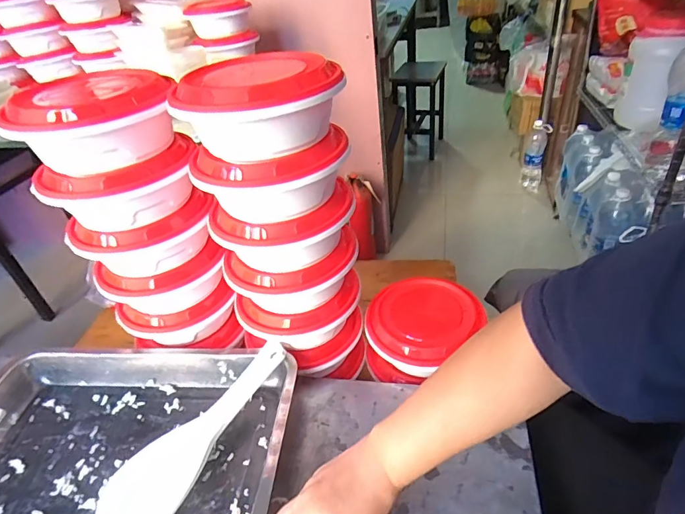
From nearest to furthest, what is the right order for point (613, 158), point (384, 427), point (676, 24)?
1. point (384, 427)
2. point (676, 24)
3. point (613, 158)

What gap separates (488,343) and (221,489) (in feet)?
1.084

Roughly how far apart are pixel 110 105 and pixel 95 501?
1.360 feet

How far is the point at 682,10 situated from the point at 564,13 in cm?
50.8

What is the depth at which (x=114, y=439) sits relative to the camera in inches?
20.83

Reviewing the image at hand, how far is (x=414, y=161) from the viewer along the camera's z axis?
246.3 cm

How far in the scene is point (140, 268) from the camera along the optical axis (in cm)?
50.8

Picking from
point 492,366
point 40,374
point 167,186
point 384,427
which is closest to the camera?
point 492,366

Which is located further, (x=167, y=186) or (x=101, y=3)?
(x=101, y=3)

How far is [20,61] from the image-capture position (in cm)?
121.3

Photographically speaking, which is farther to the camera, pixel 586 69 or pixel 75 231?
pixel 586 69

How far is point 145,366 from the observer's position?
0.574 metres

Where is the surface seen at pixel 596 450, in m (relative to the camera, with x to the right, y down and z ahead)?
(0.266, 0.203, 0.431)

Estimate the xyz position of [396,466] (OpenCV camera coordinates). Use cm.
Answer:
(4.8, 18.3, 36.9)

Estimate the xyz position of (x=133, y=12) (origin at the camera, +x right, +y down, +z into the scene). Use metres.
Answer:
(-0.577, -0.680, 1.179)

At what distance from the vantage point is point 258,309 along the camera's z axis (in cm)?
52.8

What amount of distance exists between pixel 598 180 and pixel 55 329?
189.5 cm

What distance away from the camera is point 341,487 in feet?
1.220

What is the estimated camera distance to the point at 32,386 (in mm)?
580

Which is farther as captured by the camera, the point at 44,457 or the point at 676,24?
the point at 676,24

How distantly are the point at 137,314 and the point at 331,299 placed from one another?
26.2 centimetres

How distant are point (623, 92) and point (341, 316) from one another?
109.0cm

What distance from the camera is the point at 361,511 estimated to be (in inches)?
14.13
